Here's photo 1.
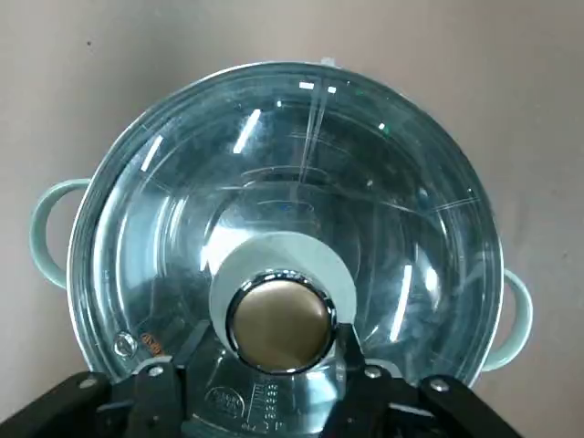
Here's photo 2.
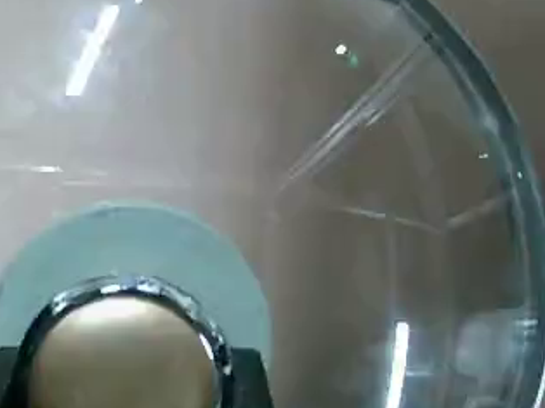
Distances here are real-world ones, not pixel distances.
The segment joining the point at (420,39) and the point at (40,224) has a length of 12.9 cm.
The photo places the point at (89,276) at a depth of 13.6 cm.
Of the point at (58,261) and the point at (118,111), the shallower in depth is the point at (58,261).
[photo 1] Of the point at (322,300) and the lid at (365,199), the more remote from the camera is the lid at (365,199).
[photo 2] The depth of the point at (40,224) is 21.3 cm.
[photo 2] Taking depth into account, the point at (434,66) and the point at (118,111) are 9.7 cm apart.
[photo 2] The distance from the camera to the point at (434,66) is 19.4 cm.
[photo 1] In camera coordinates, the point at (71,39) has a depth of 31.4 cm.
